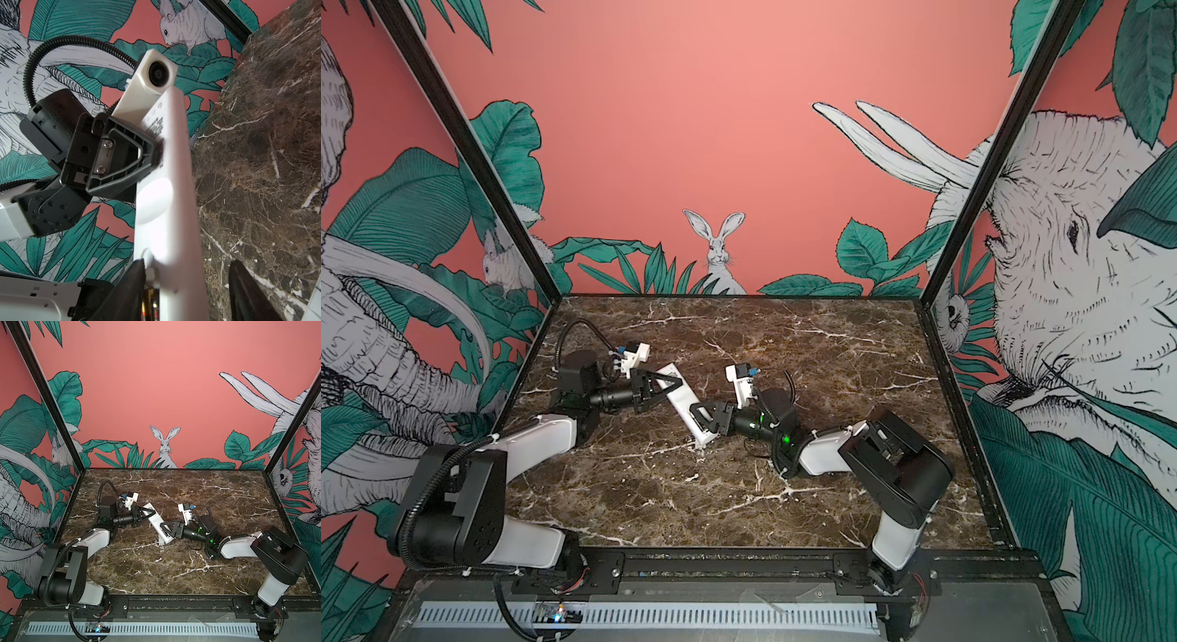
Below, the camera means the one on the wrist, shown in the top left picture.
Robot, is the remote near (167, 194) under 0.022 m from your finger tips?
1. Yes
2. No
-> 2. No
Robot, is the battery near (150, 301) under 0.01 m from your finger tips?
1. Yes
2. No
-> 2. No
